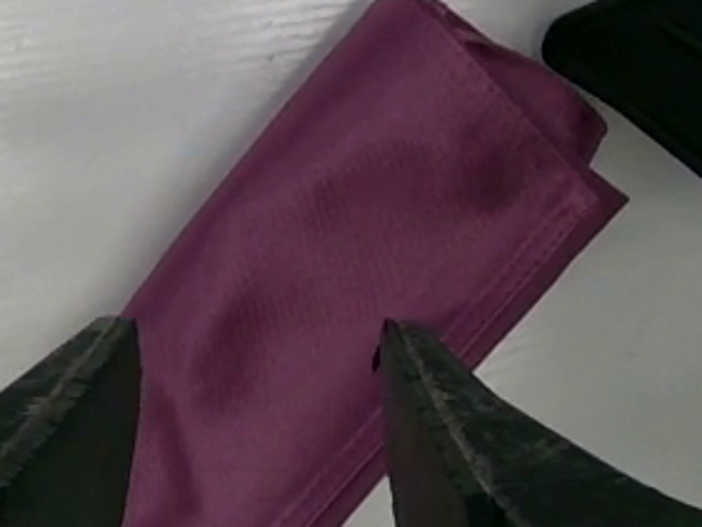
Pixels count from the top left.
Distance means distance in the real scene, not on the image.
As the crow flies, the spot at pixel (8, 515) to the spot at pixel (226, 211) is 16.5 centimetres.
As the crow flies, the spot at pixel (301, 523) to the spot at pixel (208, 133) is 10.5 centimetres.
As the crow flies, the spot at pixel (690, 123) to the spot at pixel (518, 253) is 5.4 centimetres.
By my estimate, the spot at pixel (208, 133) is 25.7 centimetres from the camera.
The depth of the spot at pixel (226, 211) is 24.7 centimetres.
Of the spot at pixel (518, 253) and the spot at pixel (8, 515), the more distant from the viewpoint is the spot at pixel (518, 253).
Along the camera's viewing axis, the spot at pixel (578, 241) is 26.1 centimetres out.
